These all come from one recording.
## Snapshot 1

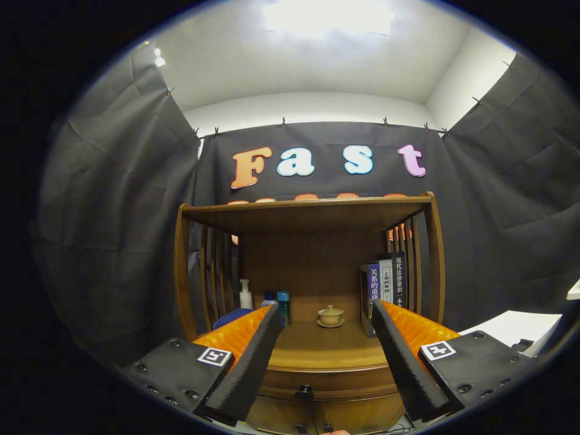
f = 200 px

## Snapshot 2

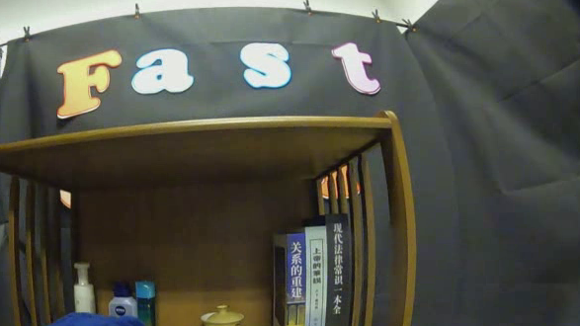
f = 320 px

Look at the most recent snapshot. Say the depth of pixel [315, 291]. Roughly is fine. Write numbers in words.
forty-eight centimetres
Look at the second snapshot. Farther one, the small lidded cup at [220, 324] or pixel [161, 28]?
pixel [161, 28]
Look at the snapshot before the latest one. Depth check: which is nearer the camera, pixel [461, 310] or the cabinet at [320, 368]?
the cabinet at [320, 368]
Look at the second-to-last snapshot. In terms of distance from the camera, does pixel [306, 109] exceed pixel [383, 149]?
yep
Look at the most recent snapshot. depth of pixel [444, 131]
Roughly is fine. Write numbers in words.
one hundred twenty-one centimetres
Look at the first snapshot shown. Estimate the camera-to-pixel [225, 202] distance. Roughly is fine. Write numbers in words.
one hundred forty-two centimetres
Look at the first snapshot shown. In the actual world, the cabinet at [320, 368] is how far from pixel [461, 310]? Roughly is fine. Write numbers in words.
one hundred nineteen centimetres
